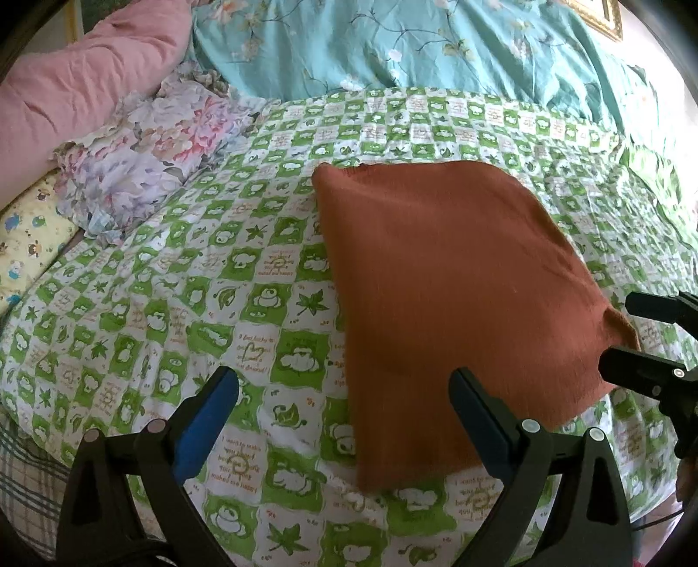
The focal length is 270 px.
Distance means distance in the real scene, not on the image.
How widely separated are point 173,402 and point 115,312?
160 mm

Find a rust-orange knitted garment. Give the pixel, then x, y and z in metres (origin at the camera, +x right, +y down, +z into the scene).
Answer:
[453,296], at (0.073, 0.003, 0.169)

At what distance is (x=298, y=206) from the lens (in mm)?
313

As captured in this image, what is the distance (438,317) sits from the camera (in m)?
0.161

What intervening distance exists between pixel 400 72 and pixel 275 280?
517 mm

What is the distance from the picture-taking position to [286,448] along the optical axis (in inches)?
5.47

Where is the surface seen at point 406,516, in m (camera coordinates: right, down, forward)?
(0.036, 0.128, 0.111)

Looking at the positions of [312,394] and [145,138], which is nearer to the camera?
[312,394]

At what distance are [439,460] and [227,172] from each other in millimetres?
486

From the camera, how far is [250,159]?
41.5cm

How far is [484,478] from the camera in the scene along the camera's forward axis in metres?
0.118

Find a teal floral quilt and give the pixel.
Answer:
[436,48]

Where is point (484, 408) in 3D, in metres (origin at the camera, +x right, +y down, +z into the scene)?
(0.048, 0.039, 0.076)

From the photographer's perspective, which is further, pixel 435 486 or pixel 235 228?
pixel 235 228

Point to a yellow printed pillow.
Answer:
[30,235]

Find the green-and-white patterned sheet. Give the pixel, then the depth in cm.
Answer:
[174,305], 21.6 cm

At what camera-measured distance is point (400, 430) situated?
13.0 cm

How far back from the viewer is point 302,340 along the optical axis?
20.2 centimetres

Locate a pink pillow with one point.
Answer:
[87, 78]

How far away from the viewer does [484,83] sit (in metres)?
0.387

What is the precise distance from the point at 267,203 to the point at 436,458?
329mm

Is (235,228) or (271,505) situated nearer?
(271,505)

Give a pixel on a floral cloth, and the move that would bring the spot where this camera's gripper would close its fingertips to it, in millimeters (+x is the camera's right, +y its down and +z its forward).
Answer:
(144, 157), offset (-338, -264, 188)
